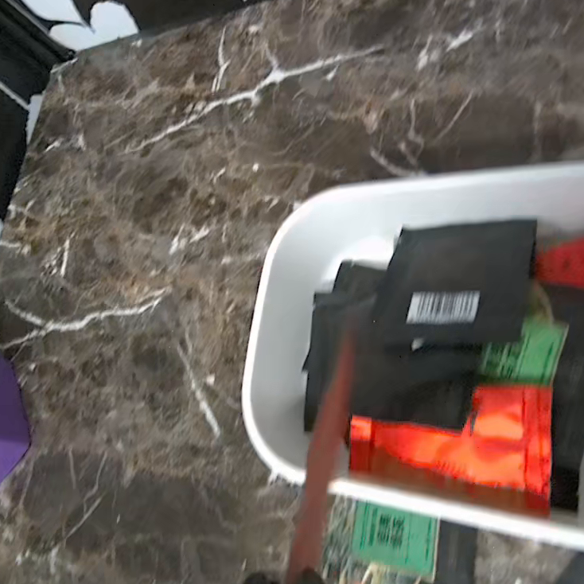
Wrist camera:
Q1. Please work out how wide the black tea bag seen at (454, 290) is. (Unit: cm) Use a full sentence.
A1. The black tea bag seen at (454, 290) is approximately 7.8 centimetres in width.

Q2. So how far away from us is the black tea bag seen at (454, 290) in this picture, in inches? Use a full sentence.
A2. The estimated depth of the black tea bag seen at (454, 290) from the camera is 11.2 inches.

